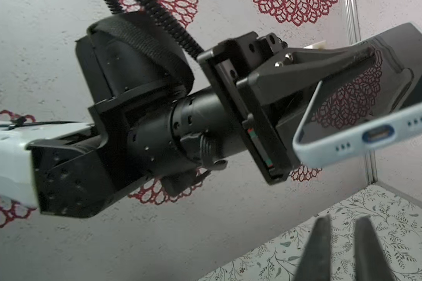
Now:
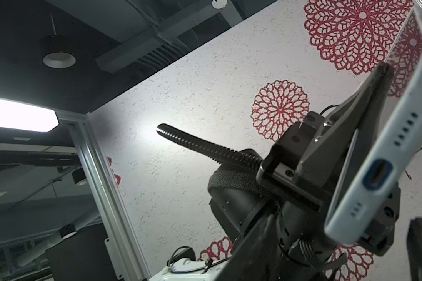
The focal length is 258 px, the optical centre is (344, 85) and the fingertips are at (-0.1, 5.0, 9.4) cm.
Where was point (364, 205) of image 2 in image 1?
[352, 147]
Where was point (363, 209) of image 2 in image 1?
[350, 149]
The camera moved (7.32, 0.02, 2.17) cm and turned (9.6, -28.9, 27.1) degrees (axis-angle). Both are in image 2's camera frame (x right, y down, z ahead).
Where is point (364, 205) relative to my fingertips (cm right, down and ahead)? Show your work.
Same point in image 1: (352, 147)
Lens distortion: small
Without the rotation = (352, 147) rotated by (-9.6, 28.9, -27.1) degrees = (547, 162)
Parallax in x = 547 - 364 = 183 px
Pixels from centre = 547 - 344 = 203 px
Depth = (focal length * move right - pixels from centre * move ahead) / parallax = (258 * 7.32 - 203 * 2.17) / 183 = (1888.56 - 440.51) / 183 = 1448.05 / 183 = 7.9 cm
Right of the camera ~ 0.6 cm
Down from the camera ~ 3.4 cm
Offset = (right, down, depth) - fingertips = (0.6, 3.4, 7.9) - (-0.1, 5.0, 9.4) = (0.7, -1.6, -1.5) cm
Between the fingers? no
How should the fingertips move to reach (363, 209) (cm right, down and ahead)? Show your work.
Same point in image 1: (350, 149)
Lens distortion: small
Without the rotation = (350, 149) rotated by (-9.6, 28.9, -27.1) degrees = (546, 166)
Parallax in x = 546 - 363 = 183 px
Pixels from centre = 546 - 344 = 202 px
Depth = (focal length * move right - pixels from centre * move ahead) / parallax = (258 * 7.32 - 202 * 2.17) / 183 = (1888.56 - 438.34) / 183 = 1450.22 / 183 = 7.9 cm
Right of the camera ~ 0.6 cm
Down from the camera ~ 3.6 cm
Offset = (right, down, depth) - fingertips = (0.6, 3.6, 7.9) - (-0.1, 5.0, 9.4) = (0.7, -1.4, -1.5) cm
Between the fingers? no
